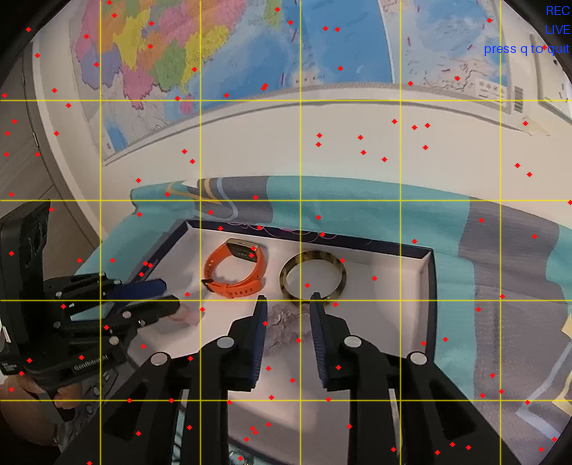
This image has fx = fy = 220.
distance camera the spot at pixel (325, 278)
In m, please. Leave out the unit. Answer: 0.200
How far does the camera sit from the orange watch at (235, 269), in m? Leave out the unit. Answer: 0.232
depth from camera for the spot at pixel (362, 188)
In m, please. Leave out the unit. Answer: 0.232
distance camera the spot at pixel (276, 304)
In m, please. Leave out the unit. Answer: 0.191
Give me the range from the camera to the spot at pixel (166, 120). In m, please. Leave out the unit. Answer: 0.285
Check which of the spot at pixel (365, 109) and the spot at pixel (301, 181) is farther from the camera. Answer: spot at pixel (301, 181)
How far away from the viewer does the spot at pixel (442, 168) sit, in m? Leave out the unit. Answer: 0.181
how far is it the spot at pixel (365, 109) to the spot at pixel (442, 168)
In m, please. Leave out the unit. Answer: 0.103
